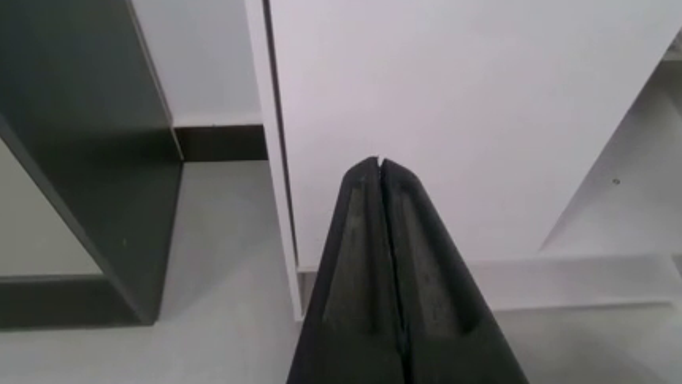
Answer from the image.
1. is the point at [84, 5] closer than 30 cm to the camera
no
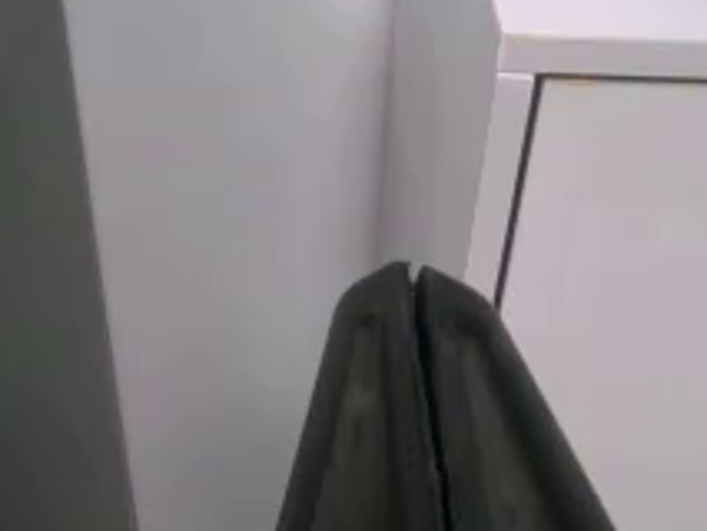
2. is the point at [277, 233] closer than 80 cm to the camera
yes
